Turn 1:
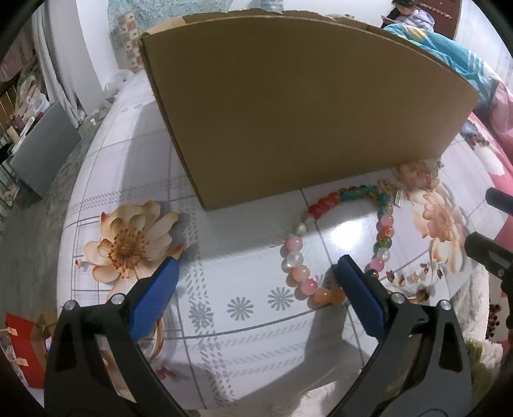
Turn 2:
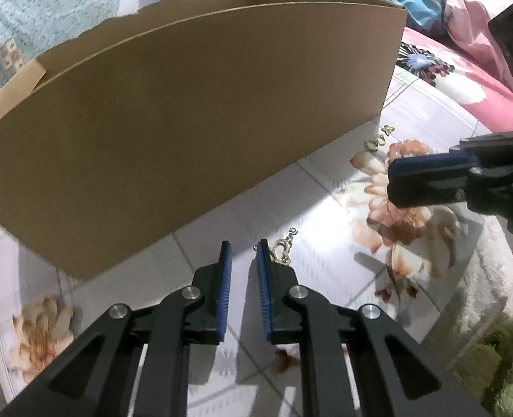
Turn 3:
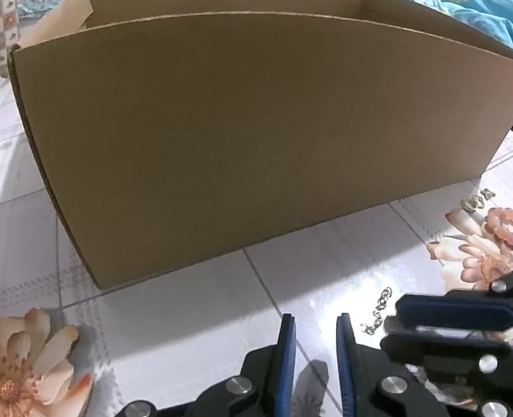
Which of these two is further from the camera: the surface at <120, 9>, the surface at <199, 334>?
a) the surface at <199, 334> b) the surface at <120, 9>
b)

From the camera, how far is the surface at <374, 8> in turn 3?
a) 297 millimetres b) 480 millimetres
a)

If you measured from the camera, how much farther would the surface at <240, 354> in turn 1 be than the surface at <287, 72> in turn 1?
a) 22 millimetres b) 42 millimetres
a)

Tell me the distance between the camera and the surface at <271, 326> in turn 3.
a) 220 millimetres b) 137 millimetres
b)

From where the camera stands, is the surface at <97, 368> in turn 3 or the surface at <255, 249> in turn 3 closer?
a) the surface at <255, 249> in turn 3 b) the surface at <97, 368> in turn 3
b)

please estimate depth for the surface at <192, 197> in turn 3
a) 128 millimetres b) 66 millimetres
a)

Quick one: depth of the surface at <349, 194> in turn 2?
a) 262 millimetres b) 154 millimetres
b)

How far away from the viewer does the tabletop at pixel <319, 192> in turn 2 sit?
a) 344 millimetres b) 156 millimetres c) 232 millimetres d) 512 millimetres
b)

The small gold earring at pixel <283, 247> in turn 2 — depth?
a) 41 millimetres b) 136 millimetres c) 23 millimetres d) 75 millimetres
b)

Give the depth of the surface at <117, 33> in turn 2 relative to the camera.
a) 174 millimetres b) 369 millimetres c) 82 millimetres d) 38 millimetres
a)

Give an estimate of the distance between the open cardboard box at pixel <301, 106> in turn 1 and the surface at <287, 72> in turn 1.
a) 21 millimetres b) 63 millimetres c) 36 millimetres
a)

